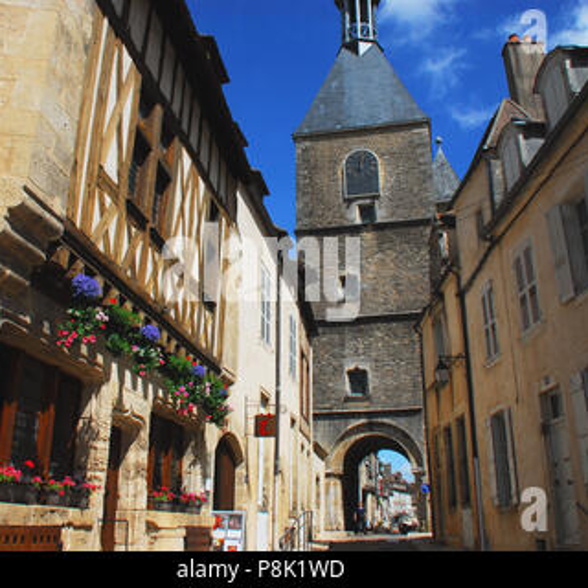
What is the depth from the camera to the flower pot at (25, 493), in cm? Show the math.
Opposite edges: (13, 494), (39, 494)
True span parallel to the image plane ≈ 15.9 cm
Apparent span = 39 - 13 = 26 px
Focal length ≈ 640 px
Depth = focal length · true span / apparent span = 640 · 15.9 / 26 = 391.4 cm
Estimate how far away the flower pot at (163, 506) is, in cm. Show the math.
Opposite edges: (149, 504), (175, 506)
True span parallel to the image plane ≈ 25.8 cm
Apparent span = √((175 - 149)² + (506 - 504)²) = 26 px
Depth = focal length · true span / apparent span = 640 · 25.8 / 26 = 635.1 cm
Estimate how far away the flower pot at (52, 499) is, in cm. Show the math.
Opposite edges: (40, 497), (67, 500)
True span parallel to the image plane ≈ 17.4 cm
Apparent span = √((67 - 40)² + (500 - 497)²) = 27 px
Depth = focal length · true span / apparent span = 640 · 17.4 / 27 = 412.4 cm
